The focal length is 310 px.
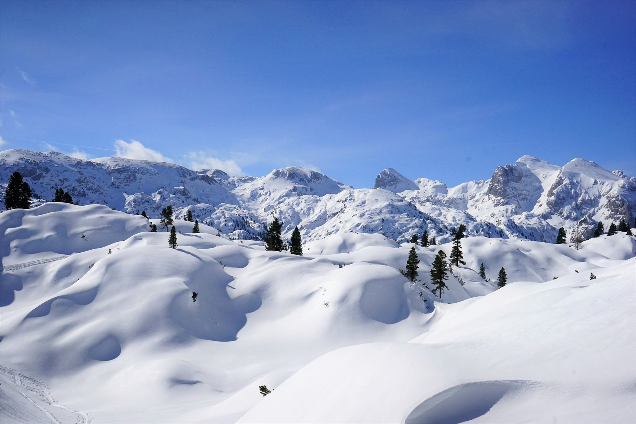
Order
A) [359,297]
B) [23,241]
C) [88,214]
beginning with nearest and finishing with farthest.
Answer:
1. [359,297]
2. [23,241]
3. [88,214]

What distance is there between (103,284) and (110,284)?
0.65 m

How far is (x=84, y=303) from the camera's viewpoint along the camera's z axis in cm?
2602

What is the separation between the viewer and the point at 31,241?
154 feet

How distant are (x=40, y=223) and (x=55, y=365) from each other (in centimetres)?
4254

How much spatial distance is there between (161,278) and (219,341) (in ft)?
30.0

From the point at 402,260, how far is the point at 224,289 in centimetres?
4219

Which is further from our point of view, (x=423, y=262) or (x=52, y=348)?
(x=423, y=262)

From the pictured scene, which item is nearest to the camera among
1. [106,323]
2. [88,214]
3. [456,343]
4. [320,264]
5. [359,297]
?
[456,343]

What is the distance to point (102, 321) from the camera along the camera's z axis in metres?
24.3

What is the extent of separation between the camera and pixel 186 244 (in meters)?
47.7

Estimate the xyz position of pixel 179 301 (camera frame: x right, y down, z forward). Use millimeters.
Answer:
(-12220, 7887, 27188)

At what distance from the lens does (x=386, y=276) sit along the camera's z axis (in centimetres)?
3203

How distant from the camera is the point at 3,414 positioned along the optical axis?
33.7 feet

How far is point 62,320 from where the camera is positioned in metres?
24.2

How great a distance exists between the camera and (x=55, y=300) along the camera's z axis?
83.0 feet

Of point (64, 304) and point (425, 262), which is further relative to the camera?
point (425, 262)

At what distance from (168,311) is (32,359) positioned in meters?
8.54

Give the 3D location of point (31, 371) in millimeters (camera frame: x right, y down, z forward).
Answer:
(-18124, 10074, 19484)

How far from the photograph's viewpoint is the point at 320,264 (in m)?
38.9

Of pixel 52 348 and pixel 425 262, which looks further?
pixel 425 262

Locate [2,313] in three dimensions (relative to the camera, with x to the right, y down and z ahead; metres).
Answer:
(-31.09, 10.00, 30.34)

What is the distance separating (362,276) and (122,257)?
24788 mm
